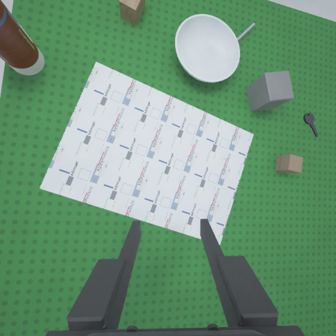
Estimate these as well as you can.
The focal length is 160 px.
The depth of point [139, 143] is 26.3 cm.
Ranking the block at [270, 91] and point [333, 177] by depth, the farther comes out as point [333, 177].
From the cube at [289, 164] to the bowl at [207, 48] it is 25.1 cm.
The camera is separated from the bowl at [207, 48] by 29.1 cm.
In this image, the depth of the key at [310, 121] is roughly 32.8 cm.
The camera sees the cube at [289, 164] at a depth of 28.4 cm.
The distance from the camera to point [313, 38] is 34.5 cm.
